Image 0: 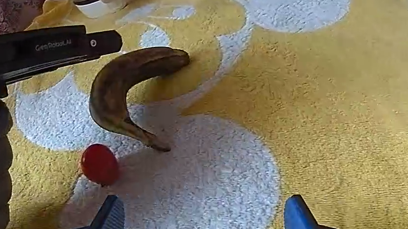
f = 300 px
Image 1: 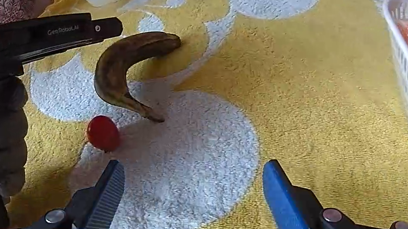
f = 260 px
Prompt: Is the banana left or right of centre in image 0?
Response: Left.

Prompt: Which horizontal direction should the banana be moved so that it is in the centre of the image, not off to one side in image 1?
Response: Right.

